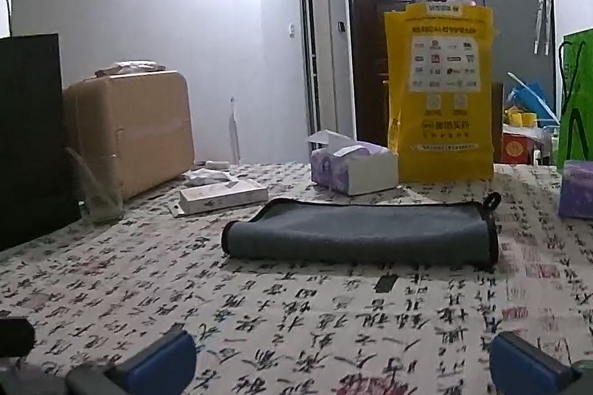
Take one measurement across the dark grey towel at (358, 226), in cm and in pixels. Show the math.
True span ≈ 29.0 cm
Edge pixels: (227, 224), (496, 230)
Apparent span = sqrt((496 - 227)^2 + (230 - 224)^2) = 269 px
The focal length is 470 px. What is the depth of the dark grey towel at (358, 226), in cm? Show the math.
Distance = focal length * true span / apparent span = 470 * 29.0 / 269 = 50.7 cm
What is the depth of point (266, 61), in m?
3.080
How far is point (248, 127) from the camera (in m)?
3.166
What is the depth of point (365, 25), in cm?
474.9
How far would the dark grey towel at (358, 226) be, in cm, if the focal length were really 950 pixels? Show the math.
Distance = focal length * true span / apparent span = 950 * 29.0 / 269 = 102.4 cm
